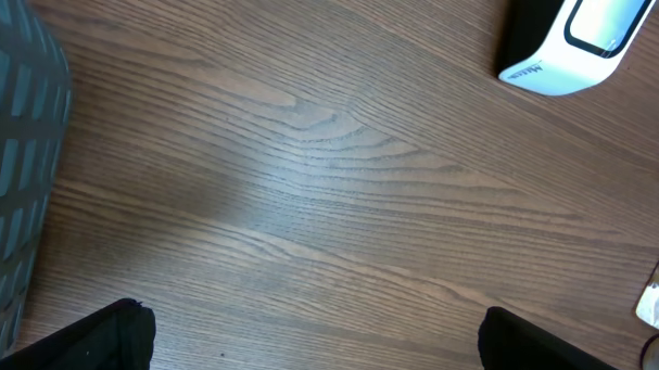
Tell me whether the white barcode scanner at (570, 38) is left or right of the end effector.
Right.

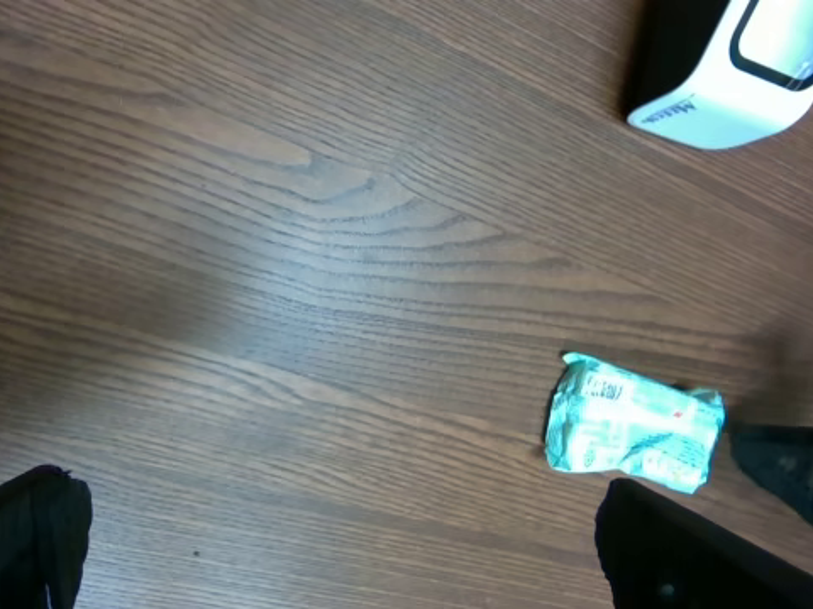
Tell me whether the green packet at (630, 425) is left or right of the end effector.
Right.

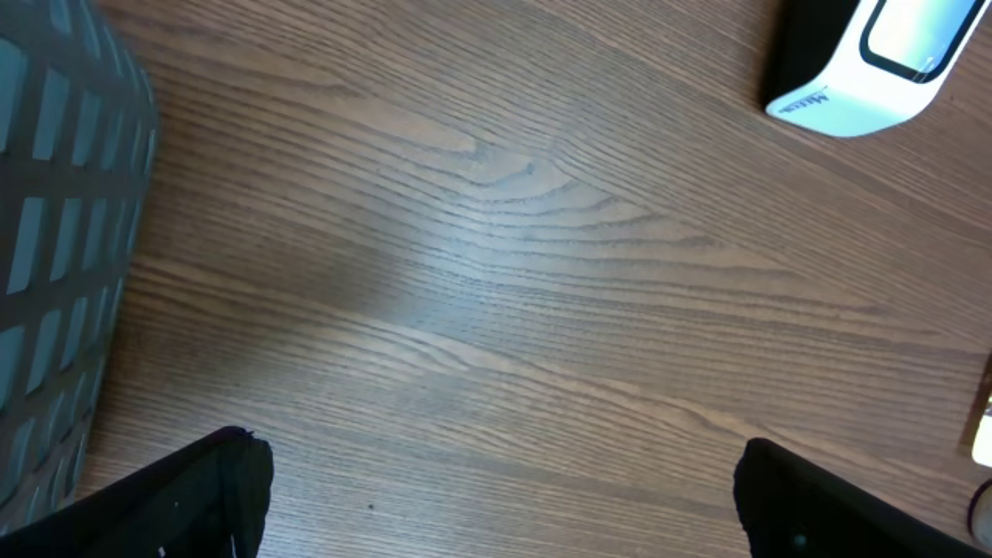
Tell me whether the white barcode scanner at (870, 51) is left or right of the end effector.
Right.

